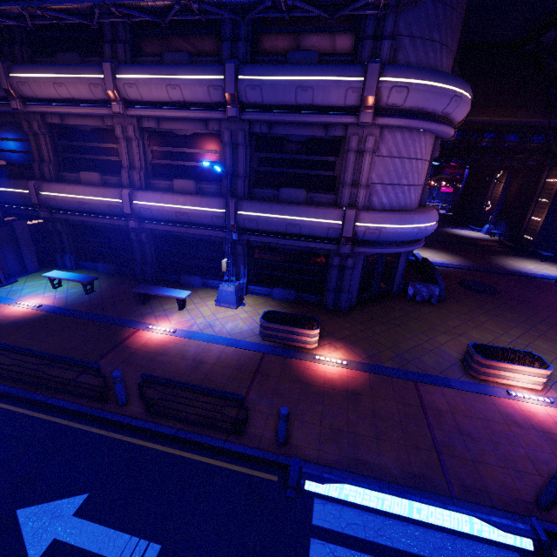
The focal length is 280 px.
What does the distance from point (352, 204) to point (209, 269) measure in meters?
7.66

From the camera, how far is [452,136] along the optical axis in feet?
40.7

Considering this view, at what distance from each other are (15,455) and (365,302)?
43.2 feet

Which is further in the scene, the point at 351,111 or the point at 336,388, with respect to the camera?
the point at 351,111

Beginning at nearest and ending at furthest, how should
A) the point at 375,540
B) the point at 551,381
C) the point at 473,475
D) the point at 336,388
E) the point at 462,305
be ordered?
the point at 375,540 < the point at 473,475 < the point at 336,388 < the point at 551,381 < the point at 462,305

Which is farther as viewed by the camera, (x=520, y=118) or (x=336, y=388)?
(x=520, y=118)

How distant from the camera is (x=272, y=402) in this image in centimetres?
783

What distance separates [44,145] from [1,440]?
13082 millimetres

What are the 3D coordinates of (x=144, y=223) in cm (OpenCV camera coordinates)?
(-634, -261, 1313)

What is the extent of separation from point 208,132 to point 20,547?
13.0 metres

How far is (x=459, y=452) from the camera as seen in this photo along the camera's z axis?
6.75 metres

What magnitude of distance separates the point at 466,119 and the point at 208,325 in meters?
19.0

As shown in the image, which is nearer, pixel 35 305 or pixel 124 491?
pixel 124 491

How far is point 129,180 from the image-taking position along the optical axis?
42.4 feet

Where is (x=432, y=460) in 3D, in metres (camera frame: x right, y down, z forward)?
(3.60, 4.27, 6.52)

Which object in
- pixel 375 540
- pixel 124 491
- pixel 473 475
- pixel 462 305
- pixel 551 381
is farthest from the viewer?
pixel 462 305

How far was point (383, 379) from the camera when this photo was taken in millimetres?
8977

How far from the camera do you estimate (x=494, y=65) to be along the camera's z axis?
14.9 m

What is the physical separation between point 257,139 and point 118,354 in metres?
9.73

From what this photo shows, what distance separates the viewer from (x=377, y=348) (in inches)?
413

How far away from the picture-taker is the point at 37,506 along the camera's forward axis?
538 centimetres

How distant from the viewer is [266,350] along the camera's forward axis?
9953 millimetres

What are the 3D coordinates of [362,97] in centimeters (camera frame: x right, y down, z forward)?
(278, -601, 922)
